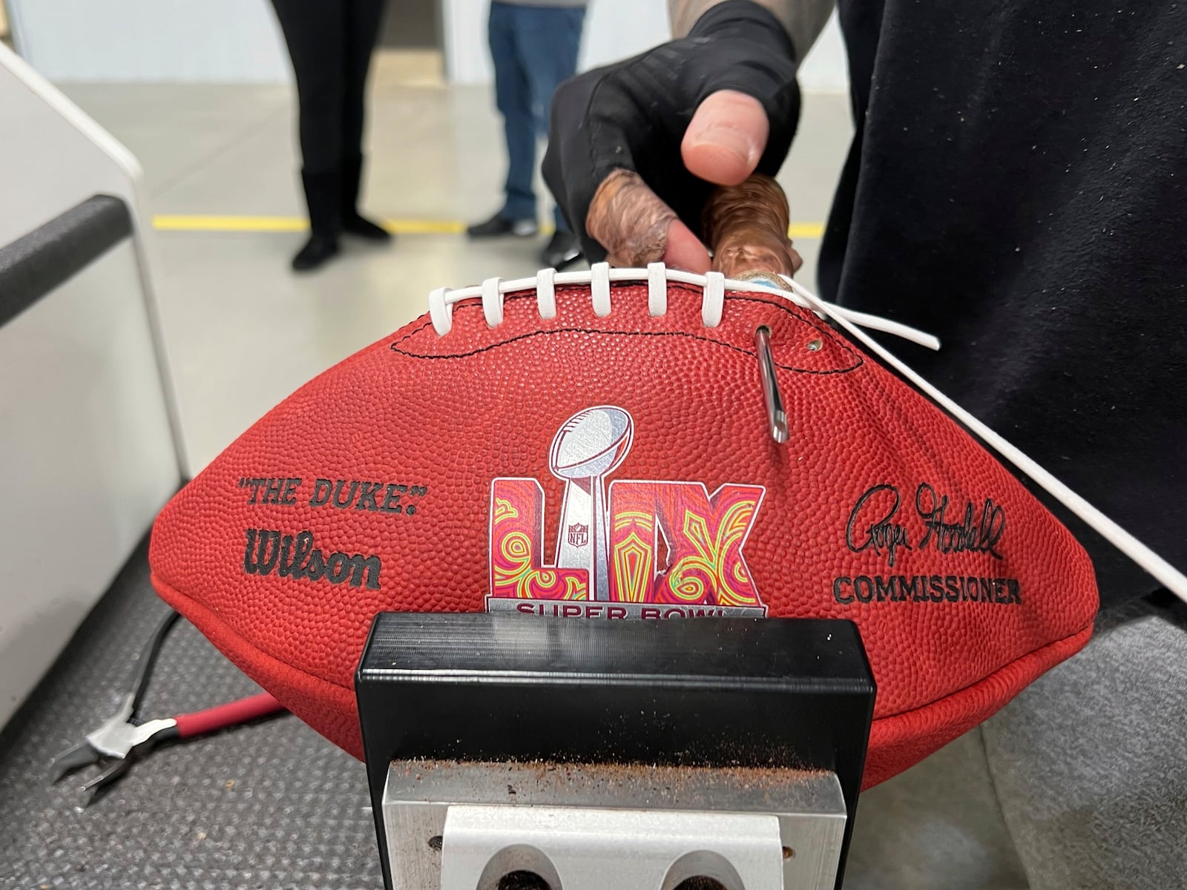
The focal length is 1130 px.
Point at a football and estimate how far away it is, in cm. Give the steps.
Location: (627, 500)
Opposite edges: (199, 478), (1083, 549)
Size in the image = √((1083 − 199)² + (549 − 478)²) = 887 px
Physical size ≈ 27.2 cm
Distance = focal length × physical size ÷ size in the image = 1130 × 27.2 ÷ 887 = 34.7 cm
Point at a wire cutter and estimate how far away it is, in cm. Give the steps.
Location: (150, 733)
Opposite edges: (53, 767), (266, 693)
Size in the image = √((266 − 53)² + (767 − 693)²) = 225 px
Physical size ≈ 8.6 cm
Distance = focal length × physical size ÷ size in the image = 1130 × 8.6 ÷ 225 = 43.2 cm
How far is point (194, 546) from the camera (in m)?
0.36
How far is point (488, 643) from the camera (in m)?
0.32
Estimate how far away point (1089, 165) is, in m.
0.41
